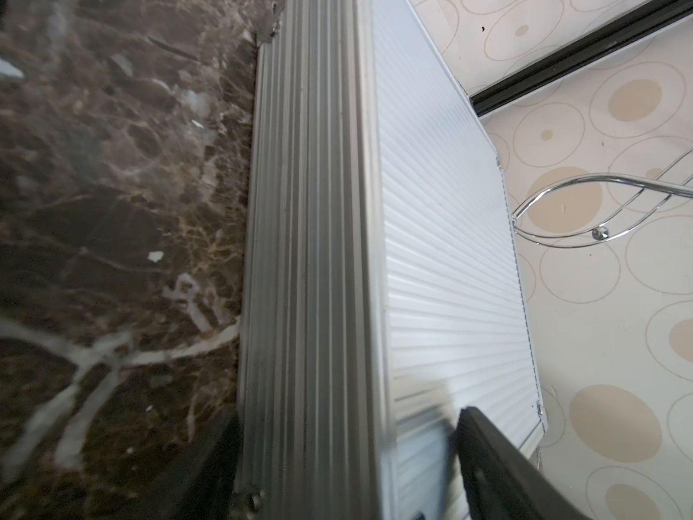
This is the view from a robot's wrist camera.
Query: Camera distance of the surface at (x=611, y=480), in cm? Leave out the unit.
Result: 44.4
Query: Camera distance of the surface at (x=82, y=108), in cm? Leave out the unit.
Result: 8.6
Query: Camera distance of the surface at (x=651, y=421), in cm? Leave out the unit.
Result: 42.0
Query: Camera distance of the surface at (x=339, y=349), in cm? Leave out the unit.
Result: 7.4
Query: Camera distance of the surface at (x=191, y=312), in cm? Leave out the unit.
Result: 10.0
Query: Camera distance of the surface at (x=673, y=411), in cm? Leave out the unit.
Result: 40.6
